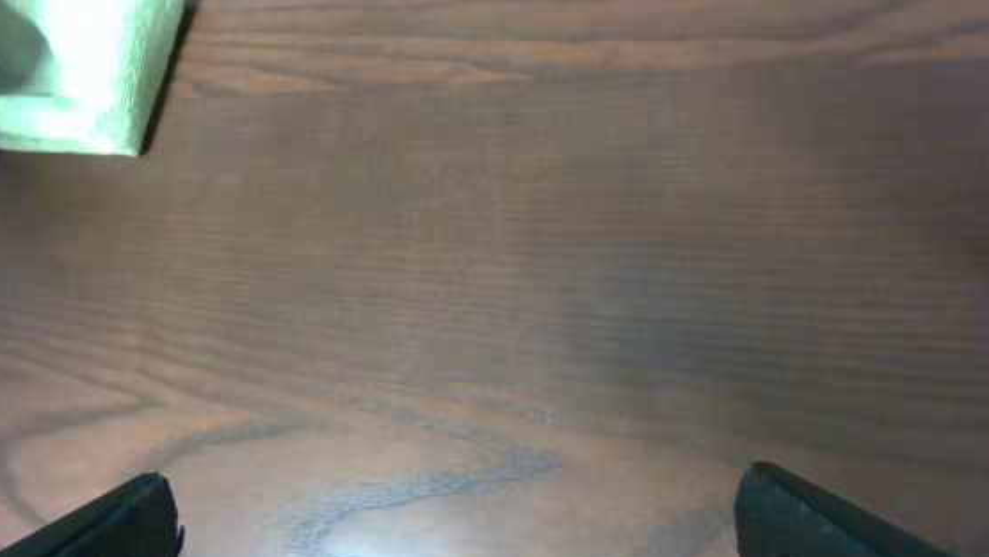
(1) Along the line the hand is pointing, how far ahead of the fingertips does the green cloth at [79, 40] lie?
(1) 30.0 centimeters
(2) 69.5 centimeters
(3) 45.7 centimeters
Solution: (1)
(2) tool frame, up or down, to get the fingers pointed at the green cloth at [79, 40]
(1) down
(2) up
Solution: (2)
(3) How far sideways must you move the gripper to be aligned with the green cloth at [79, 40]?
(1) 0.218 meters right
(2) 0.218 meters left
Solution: (2)
